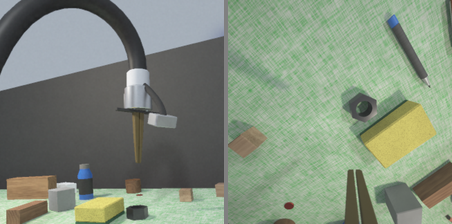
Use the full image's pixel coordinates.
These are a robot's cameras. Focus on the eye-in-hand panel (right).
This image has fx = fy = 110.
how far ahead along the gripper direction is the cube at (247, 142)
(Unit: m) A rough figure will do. 0.06 metres.
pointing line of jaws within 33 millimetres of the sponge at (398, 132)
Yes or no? No.
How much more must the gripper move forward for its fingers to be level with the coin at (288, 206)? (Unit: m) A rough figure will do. 0.09 metres.
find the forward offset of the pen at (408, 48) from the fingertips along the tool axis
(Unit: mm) 104 millimetres.
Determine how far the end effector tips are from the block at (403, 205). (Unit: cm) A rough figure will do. 21 centimetres.
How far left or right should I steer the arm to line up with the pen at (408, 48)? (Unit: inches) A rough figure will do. Right 3 inches.
